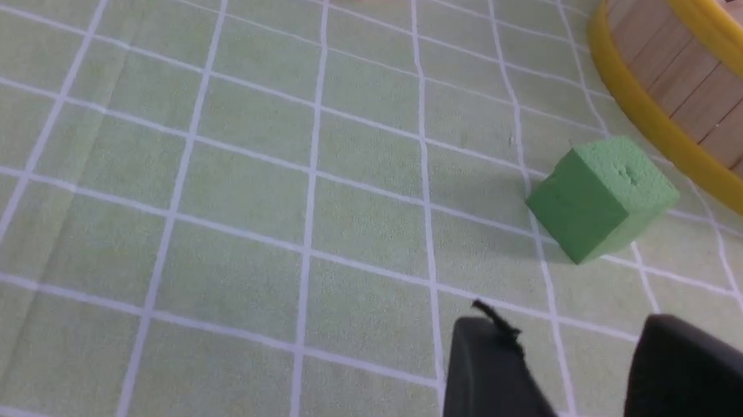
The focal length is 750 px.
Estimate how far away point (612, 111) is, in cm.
38.9
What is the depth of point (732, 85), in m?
0.345
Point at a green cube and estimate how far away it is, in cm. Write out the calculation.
Location: (605, 193)
Opposite edges: (553, 237), (647, 156)
Apparent size = √((647 − 553)² + (237 − 156)²) = 124 px
Real size ≈ 4.9 cm
Distance from the camera = focal length × real size / apparent size = 750 × 4.9 / 124 = 29.6 cm
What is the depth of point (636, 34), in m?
0.390
